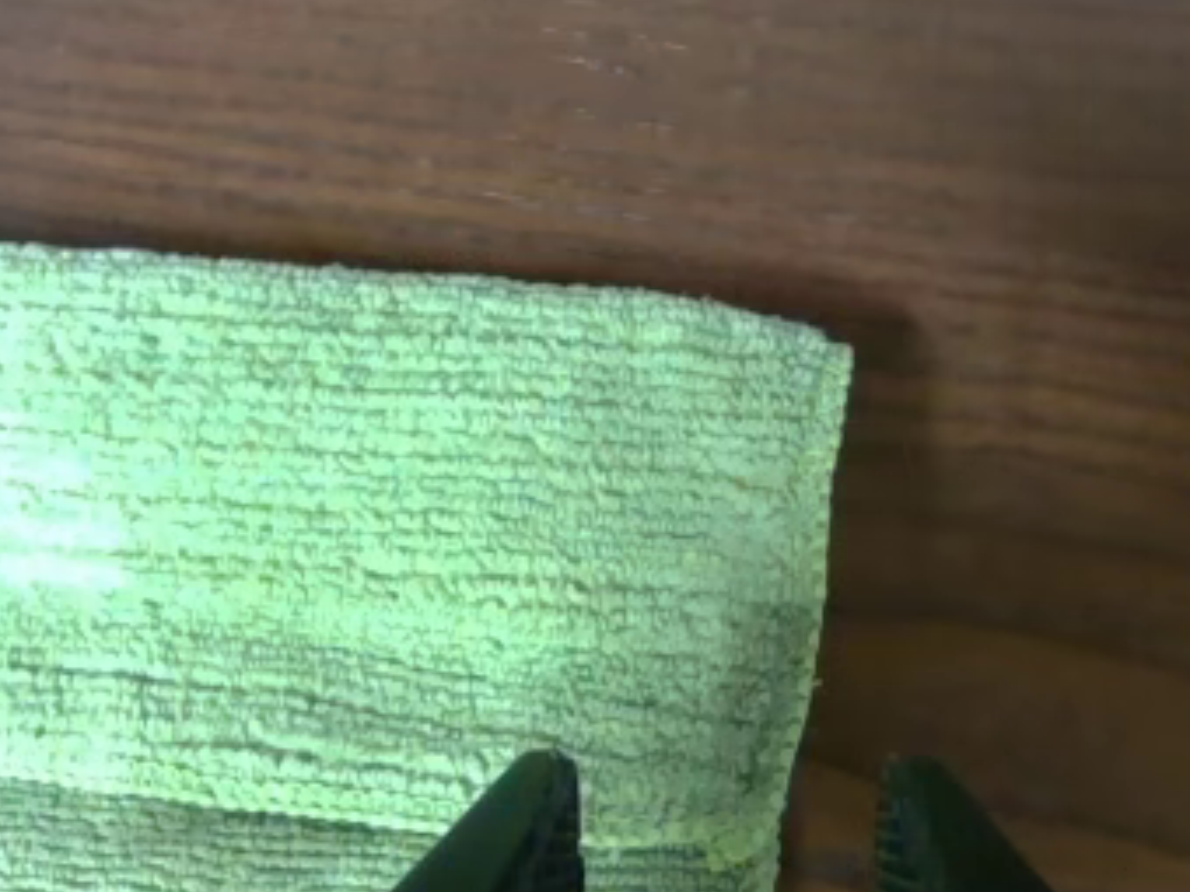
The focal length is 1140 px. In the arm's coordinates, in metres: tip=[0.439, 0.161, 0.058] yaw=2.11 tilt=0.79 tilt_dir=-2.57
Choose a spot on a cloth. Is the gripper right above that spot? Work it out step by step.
Cloth: at (148, 550)
Spot straight below the gripper: (733, 849)
Error right in the image ≈ -0.073 m
Error up in the image ≈ 0.034 m
Image right, in the arm's axes = (cos(yaw), sin(yaw)) = (cos(2.11), sin(2.11)) = (-0.513, 0.858)
Image up, in the arm's axes = (-sin(yaw), cos(yaw)) = (-0.858, -0.513)
Move = error right × image right + error up × image up = -0.073 × (-0.513, 0.858) + 0.034 × (-0.858, -0.513) = (0.008, -0.080) m
Target = tip + move = (0.439, 0.161) + (0.008, -0.080) = (0.447, 0.081) m
Length of the move = √(0.008² + (-0.080)²) = 0.080 m
Lined up (within 0.02 m)? 0.080 ≥ 0.02, so no
